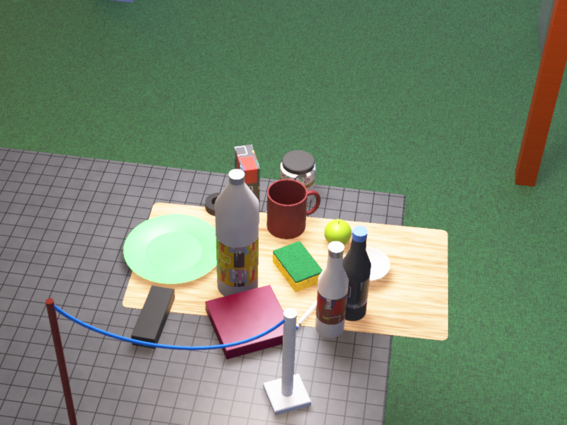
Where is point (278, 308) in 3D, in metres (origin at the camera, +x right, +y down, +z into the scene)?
(-0.009, 0.197, 2.093)

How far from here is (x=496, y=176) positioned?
355.2cm

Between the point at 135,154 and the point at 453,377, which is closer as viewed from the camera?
the point at 453,377

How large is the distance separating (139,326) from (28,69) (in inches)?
85.97

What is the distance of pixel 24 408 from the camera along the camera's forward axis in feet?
6.334

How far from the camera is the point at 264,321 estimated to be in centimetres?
206.5

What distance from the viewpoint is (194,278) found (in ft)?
7.105

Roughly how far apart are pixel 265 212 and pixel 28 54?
204.0 centimetres

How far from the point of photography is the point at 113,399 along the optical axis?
6.401ft

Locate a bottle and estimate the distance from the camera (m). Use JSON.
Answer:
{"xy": [332, 294], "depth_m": 1.987}

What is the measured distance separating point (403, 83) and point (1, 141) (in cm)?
152.9

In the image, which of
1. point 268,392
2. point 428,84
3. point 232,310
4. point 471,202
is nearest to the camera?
point 268,392

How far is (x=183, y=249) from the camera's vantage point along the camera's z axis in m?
2.246

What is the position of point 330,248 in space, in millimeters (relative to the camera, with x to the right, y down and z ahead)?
(90, 69, 1936)

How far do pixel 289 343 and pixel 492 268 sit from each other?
152.7 cm

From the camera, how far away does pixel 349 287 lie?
2043mm

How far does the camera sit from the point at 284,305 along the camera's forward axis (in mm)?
2137
